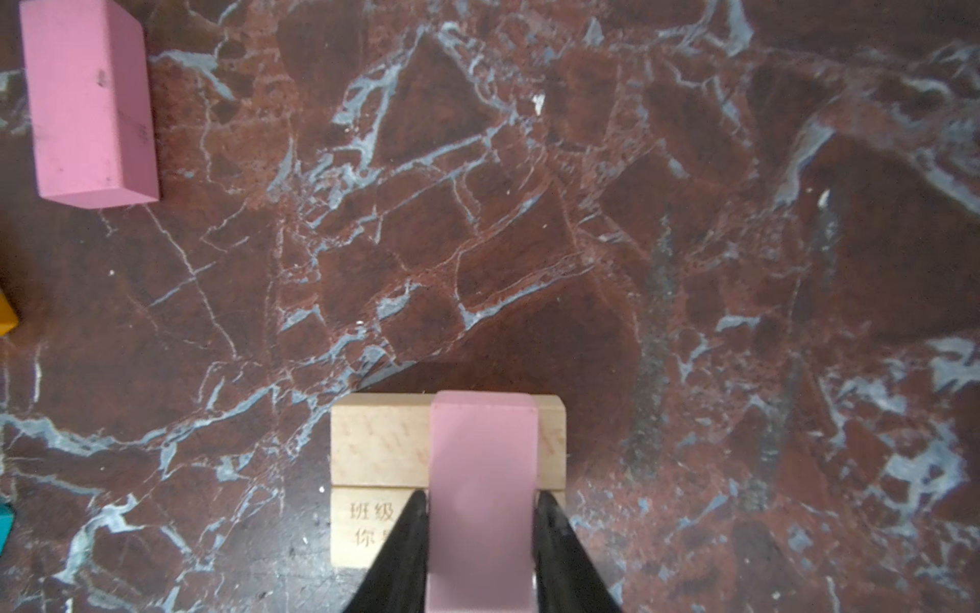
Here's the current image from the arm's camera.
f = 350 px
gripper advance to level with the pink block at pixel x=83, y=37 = 8 centimetres
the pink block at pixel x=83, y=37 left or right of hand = Left
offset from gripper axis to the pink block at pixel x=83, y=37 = Left: 13 centimetres, up: 11 centimetres
